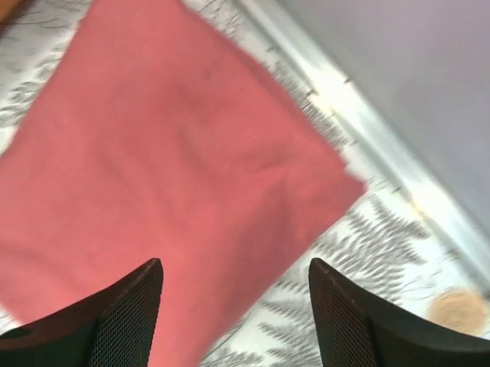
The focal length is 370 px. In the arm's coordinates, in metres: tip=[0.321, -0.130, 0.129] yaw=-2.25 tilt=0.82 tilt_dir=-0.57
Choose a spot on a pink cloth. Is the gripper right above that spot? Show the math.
Pink cloth: at (160, 146)
Spot straight below the gripper: (254, 239)
Gap right in the image ≈ -0.061 m
Gap up in the image ≈ 0.061 m
Image right, in the arm's axes = (cos(yaw), sin(yaw)) = (cos(-2.25), sin(-2.25)) = (-0.628, -0.778)
Image up, in the arm's axes = (-sin(yaw), cos(yaw)) = (0.778, -0.628)
Move = gap right × image right + gap up × image up = -0.061 × (-0.628, -0.778) + 0.061 × (0.778, -0.628) = (0.086, 0.009) m
Target = tip + move = (0.321, -0.130) + (0.086, 0.009) = (0.407, -0.121) m
Distance to move = √(0.086² + 0.009²) = 0.086 m
Lined up (within 0.02 m)? 0.086 ≥ 0.02, so no
